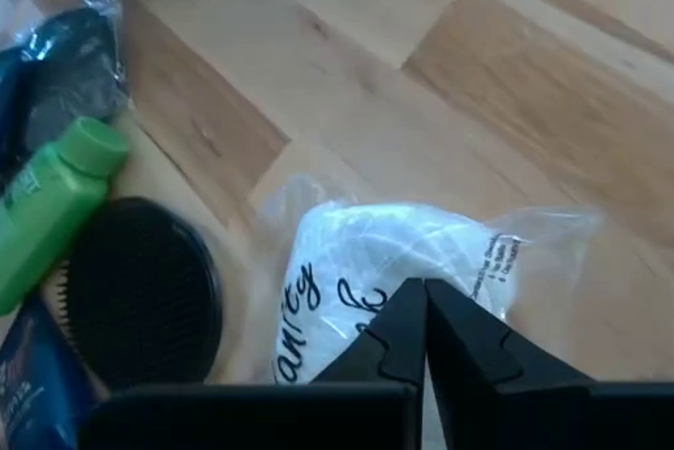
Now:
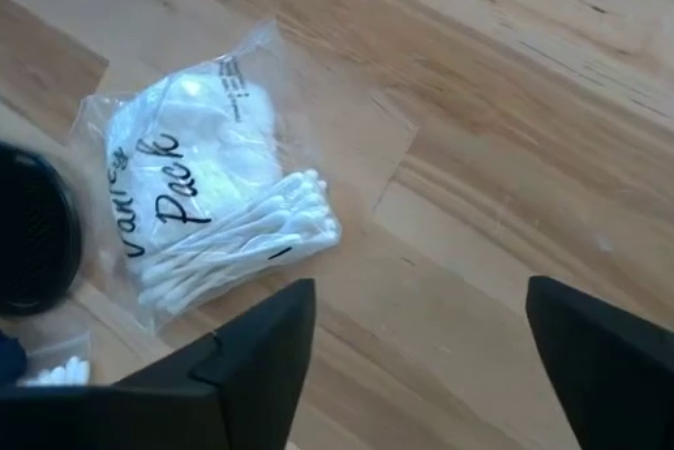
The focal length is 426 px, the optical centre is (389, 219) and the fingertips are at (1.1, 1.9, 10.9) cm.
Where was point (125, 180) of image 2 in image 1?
[308, 320]
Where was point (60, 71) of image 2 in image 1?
[234, 138]
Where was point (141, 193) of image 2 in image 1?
[318, 341]
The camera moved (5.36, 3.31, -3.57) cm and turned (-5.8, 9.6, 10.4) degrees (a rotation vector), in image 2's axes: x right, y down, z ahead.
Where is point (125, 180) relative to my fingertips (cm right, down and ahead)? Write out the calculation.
In image 1: (308, 320)
Lens distortion: small
With the camera's turn undone = (308, 320) rotated by (5.8, -9.6, -10.4) degrees = (250, 299)
Shift in x = 250 - 125 = 125 px
Pixels from centre = 250 - 389 = -139 px
Depth = (focal length * move right - pixels from centre * move ahead) / shift = (426 * 5.36 - (-139) * (-3.57)) / 125 = (2283.36 - 496.23) / 125 = 1787.13 / 125 = 14.3 cm
Right of the camera = (x - centre x) * depth / focal length = (125 - 389) * 14.3 / 426 = -8.9 cm
Down from the camera = (y - centre y) * depth / focal length = (180 - 219) * 14.3 / 426 = -1.3 cm
From the fingertips = (right, down, depth) - fingertips = (-8.9, -1.3, 14.3) - (1.1, 1.9, 10.9) = (-10.0, -3.2, 3.4) cm
Between the fingers? no
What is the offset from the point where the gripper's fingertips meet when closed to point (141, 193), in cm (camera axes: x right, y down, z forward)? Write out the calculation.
In image 1: (318, 341)
Lens distortion: small
With the camera's turn undone = (318, 341) rotated by (5.8, -9.6, -10.4) degrees = (265, 317)
Shift in x = 265 - 141 = 124 px
Pixels from centre = 265 - 389 = -124 px
Depth = (focal length * move right - pixels from centre * move ahead) / shift = (426 * 5.36 - (-124) * (-3.57)) / 124 = (2283.36 - 442.68) / 124 = 1840.68 / 124 = 14.8 cm
Right of the camera = (x - centre x) * depth / focal length = (141 - 389) * 14.8 / 426 = -8.6 cm
Down from the camera = (y - centre y) * depth / focal length = (193 - 219) * 14.8 / 426 = -0.9 cm
From the fingertips = (right, down, depth) - fingertips = (-8.6, -0.9, 14.8) - (1.1, 1.9, 10.9) = (-9.7, -2.8, 3.9) cm
Between the fingers? no
